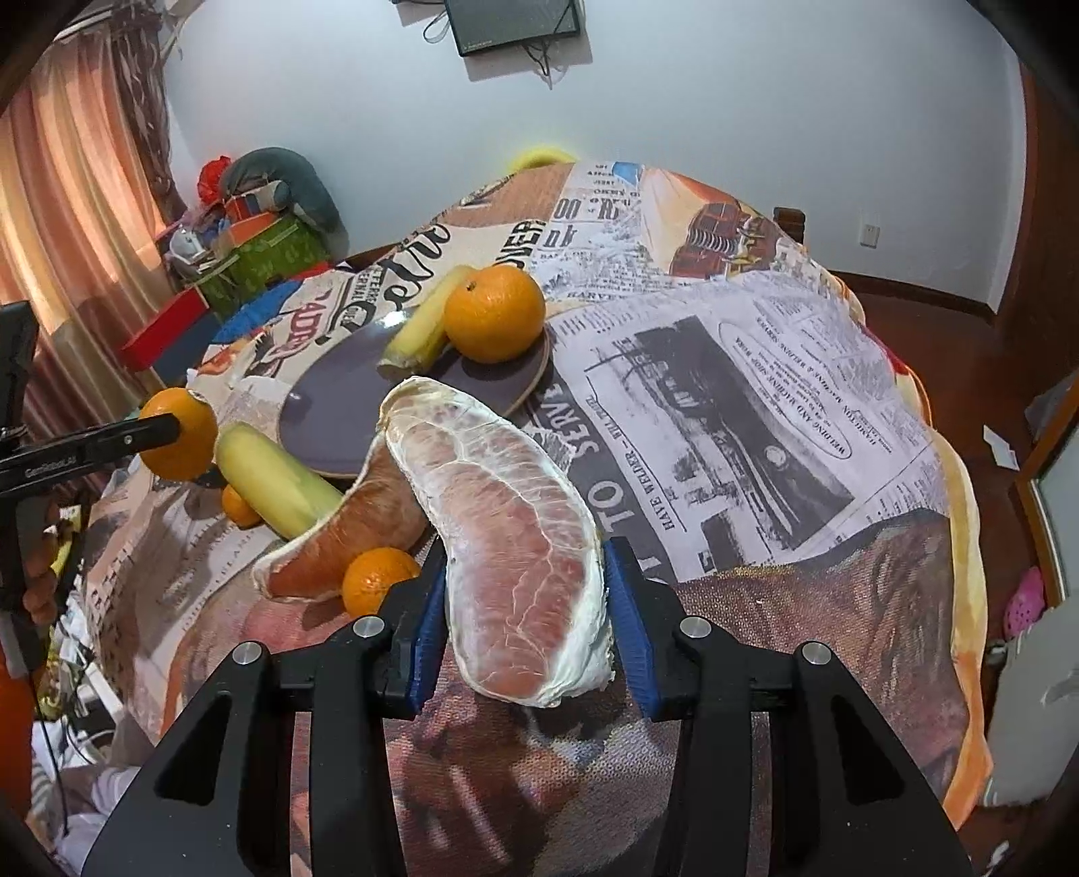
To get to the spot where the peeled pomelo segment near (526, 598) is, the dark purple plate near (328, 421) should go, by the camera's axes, 13.6 cm to the right, 5.5 cm down and 16.5 cm back.
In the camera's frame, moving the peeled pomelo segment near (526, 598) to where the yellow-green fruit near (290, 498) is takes 11.3 cm to the left, 1.3 cm up and 7.7 cm forward.
